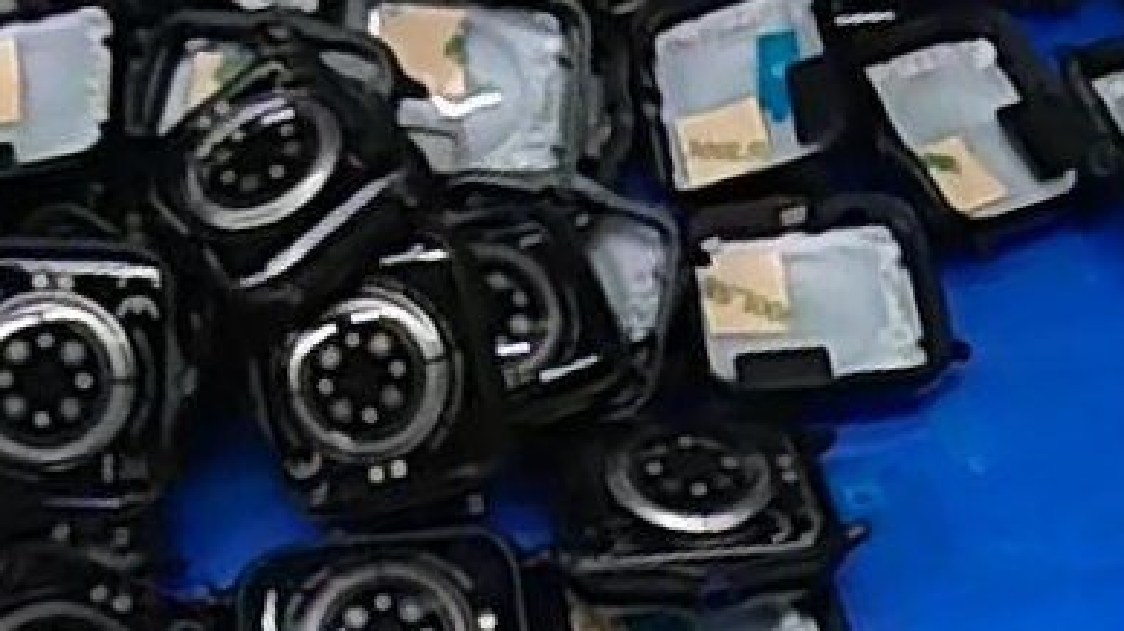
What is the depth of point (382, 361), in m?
0.28
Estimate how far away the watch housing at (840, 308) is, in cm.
32.5
